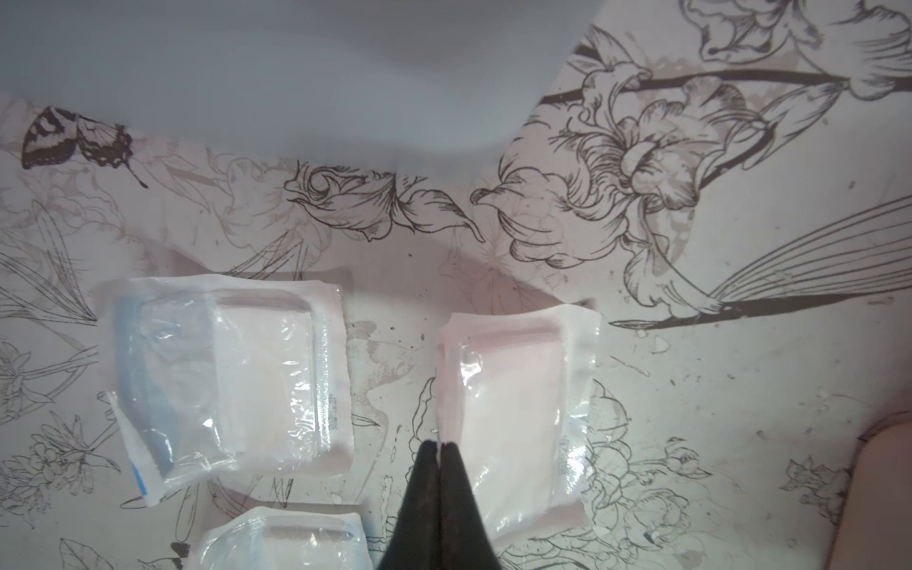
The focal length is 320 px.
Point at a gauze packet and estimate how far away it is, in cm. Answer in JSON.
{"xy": [223, 353], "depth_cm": 15.9}
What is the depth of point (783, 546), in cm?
15.3
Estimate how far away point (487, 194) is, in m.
0.140
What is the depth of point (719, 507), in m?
0.152
